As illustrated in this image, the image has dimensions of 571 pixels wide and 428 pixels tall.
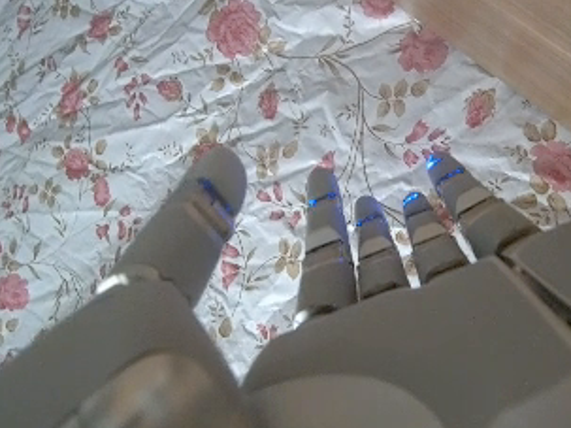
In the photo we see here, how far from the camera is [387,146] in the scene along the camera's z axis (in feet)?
1.62

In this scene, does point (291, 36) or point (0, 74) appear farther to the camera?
point (0, 74)

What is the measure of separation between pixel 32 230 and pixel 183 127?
1.024ft

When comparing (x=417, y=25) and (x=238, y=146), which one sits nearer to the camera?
(x=417, y=25)

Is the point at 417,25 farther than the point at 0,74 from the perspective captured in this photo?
No

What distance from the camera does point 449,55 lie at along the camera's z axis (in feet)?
1.56

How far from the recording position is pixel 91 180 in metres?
0.72

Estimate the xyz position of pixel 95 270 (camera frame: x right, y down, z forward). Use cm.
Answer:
(-27.6, 7.6, 71.2)

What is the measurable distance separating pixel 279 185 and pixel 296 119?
0.08 m

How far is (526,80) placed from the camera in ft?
1.27

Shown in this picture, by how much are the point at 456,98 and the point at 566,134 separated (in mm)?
128

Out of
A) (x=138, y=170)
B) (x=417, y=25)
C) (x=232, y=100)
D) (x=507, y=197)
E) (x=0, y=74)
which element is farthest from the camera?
(x=0, y=74)

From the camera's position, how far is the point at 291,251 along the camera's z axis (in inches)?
21.48

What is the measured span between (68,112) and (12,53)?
0.17 m

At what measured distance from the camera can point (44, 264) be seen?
760mm

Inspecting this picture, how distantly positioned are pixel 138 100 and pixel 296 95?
0.26 meters

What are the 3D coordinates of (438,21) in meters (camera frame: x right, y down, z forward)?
(0.171, -0.197, 0.437)

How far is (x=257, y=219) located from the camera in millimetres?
571

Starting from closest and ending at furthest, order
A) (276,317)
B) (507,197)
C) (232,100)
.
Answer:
(507,197), (276,317), (232,100)

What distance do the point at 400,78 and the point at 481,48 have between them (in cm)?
11.1

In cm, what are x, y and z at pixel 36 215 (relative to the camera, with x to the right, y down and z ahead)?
(-38.4, 0.0, 76.8)

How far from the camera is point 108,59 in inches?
28.02

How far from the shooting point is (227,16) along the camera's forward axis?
61.6cm
